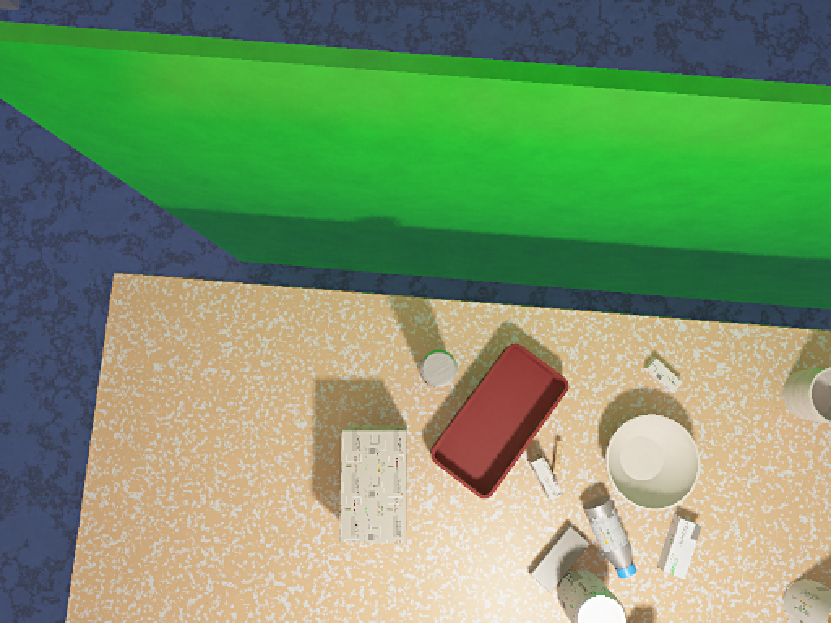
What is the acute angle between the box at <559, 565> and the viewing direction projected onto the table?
41 deg

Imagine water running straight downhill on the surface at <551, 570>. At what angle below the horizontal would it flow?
0 deg

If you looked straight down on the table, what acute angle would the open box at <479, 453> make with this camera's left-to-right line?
53 deg

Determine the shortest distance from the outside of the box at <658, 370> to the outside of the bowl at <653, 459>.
5.2 cm

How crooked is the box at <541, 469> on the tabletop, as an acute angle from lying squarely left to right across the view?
63 deg

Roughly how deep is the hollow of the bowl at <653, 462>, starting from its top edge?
4.8 cm

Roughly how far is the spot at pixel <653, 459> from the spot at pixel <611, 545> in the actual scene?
15.3 cm

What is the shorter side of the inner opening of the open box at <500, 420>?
10.4 cm

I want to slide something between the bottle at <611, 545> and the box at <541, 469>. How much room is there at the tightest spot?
4.1 cm

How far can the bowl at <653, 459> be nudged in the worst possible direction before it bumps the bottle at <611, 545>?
1.8 cm

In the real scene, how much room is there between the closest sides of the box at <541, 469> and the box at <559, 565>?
5.2 cm

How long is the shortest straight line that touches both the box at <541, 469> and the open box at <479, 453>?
1.9 cm

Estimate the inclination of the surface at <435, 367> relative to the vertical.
90 deg

